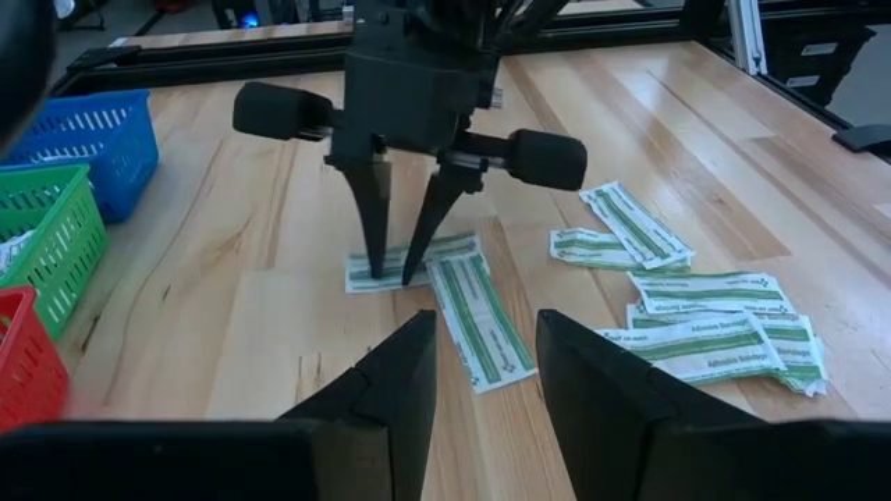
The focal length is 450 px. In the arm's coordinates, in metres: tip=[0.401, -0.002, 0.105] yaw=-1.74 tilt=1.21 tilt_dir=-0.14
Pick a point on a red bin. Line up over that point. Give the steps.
Red bin: pixel (32, 369)
Where the gripper would land: below the image
Gap right in the image ≈ -0.205 m
Gap up in the image ≈ 0.048 m
Image right, in the arm's axes = (cos(yaw), sin(yaw)) = (cos(-1.74), sin(-1.74)) = (-0.168, -0.986)
Image up, in the arm's axes = (-sin(yaw), cos(yaw)) = (0.986, -0.168)
Move = gap right × image right + gap up × image up = -0.205 × (-0.168, -0.986) + 0.048 × (0.986, -0.168) = (0.082, 0.194) m
New position = tip + move = (0.401, -0.002) + (0.082, 0.194) = (0.483, 0.192) m
Length of the move = √(0.082² + 0.194²) = 0.211 m
Already lined up (within 0.02 m)? 0.211 ≥ 0.02, so no
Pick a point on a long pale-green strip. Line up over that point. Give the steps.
Long pale-green strip: pixel (481, 273)
Where the gripper would land: below the image
Gap right in the image ≈ 0.000 m
Gap up in the image ≈ 0.135 m
Image right, in the arm's axes = (cos(yaw), sin(yaw)) = (cos(-1.74), sin(-1.74)) = (-0.168, -0.986)
Image up, in the arm's axes = (-sin(yaw), cos(yaw)) = (0.986, -0.168)
Move = gap right × image right + gap up × image up = 0.000 × (-0.168, -0.986) + 0.135 × (0.986, -0.168) = (0.133, -0.023) m
New position = tip + move = (0.401, -0.002) + (0.133, -0.023) = (0.534, -0.025) m
Length of the move = √(0.133² + (-0.023)²) = 0.135 m
Already lined up (within 0.02 m)? 0.135 ≥ 0.02, so no
